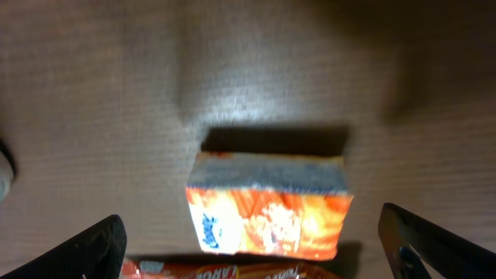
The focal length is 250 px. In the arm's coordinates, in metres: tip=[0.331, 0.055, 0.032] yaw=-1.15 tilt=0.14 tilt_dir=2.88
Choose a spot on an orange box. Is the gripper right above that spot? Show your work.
Orange box: at (266, 209)
Where the gripper would land: (248, 200)
Gap right in the image: about 0.008 m
Gap up in the image: about -0.004 m
Image right, in the arm's axes = (cos(yaw), sin(yaw)) = (cos(-1.15), sin(-1.15)) = (0.408, -0.913)
Image up, in the arm's axes = (-sin(yaw), cos(yaw)) = (0.913, 0.408)
Move = gap right * image right + gap up * image up = 0.008 * (0.408, -0.913) + (-0.004) * (0.913, 0.408) = (0.000, -0.009) m
New position = tip + move = (0.331, 0.055) + (0.000, -0.009) = (0.331, 0.046) m
Distance to move = sqrt(0.000^2 + (-0.009)^2) = 0.009 m
Lined up (within 0.02 m)? 0.009 < 0.02, so yes
